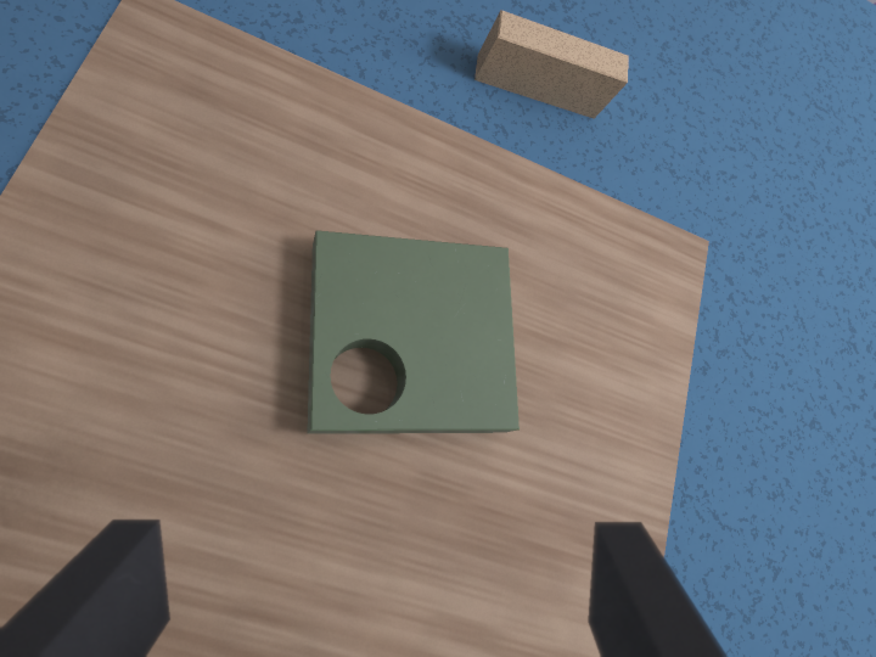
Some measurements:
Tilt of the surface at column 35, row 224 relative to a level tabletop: 0°
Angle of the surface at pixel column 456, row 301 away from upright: 90°
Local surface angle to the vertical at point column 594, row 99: 0°
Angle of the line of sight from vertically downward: 22°
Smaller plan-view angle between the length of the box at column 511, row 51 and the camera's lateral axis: 8°
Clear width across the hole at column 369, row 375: 0.03 m
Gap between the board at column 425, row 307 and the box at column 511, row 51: 0.10 m
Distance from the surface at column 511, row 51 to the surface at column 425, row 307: 0.15 m
